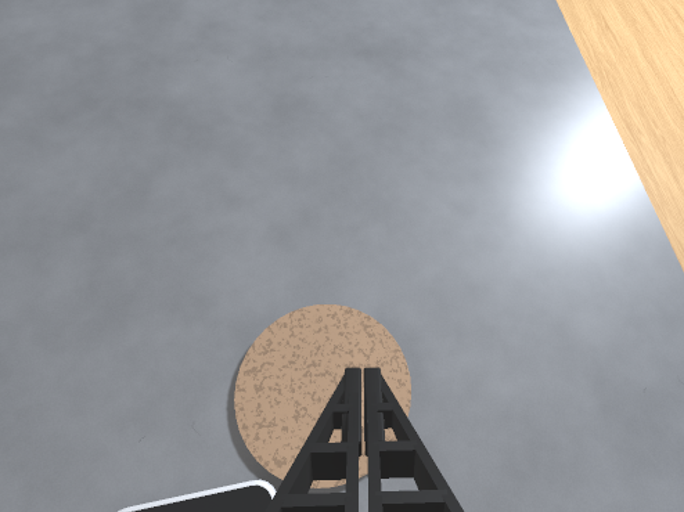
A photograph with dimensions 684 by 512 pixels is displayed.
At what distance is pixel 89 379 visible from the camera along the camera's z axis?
0.746 feet

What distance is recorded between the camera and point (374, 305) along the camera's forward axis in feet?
0.805

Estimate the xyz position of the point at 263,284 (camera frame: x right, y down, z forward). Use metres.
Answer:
(-0.046, 0.017, 0.251)

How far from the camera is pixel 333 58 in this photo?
0.341 meters

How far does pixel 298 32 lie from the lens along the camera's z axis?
354mm

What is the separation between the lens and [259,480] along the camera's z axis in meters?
0.200

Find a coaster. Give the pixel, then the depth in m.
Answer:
(306, 379), 0.223 m

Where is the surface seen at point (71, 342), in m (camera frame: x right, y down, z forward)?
(-0.146, 0.047, 0.236)

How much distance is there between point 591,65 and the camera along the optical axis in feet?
4.106

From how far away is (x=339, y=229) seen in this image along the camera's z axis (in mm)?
269

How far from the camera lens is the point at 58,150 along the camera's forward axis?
294 mm
